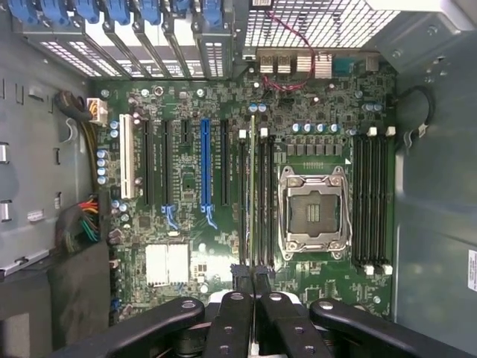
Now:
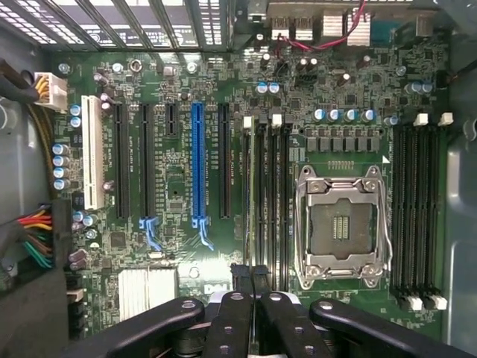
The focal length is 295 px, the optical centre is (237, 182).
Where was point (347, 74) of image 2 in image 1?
[317, 98]
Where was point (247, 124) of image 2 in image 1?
[241, 135]
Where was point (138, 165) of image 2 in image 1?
[160, 165]
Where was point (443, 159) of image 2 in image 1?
[390, 161]
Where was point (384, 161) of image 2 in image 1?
[346, 162]
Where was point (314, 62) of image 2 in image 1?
[292, 88]
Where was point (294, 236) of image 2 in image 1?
[278, 219]
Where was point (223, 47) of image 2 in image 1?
[224, 77]
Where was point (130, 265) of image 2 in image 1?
[153, 241]
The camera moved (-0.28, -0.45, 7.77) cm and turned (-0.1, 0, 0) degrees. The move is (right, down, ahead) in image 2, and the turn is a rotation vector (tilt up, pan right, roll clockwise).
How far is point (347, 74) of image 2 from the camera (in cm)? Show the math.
Match in image 1: (317, 98)
Lens distortion: small
Without the rotation = (317, 98) rotated by (0.1, 0, 0) degrees = (317, 97)
Shift in x = 317 - 347 = -30 px
Pixels from centre = 317 - 237 = 80 px
Depth = (focal length * move right - pixels from centre * move ahead) / shift = (295 * (-0.28) - 80 * 7.77) / (-30) = (-82.6 - 621.6) / (-30) = -704.2 / (-30) = 23.5 cm
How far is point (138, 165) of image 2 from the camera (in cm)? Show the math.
Match in image 1: (160, 165)
Lens distortion: small
Without the rotation = (160, 165) rotated by (0.1, 0, 0) degrees = (160, 164)
Shift in x = 160 - 138 = 22 px
Pixels from centre = 160 - 237 = -77 px
Depth = (focal length * move right - pixels from centre * move ahead) / shift = (295 * (-0.28) - (-77) * 7.77) / 22 = (-82.6 - (-598.29)) / 22 = 515.69 / 22 = 23.4 cm
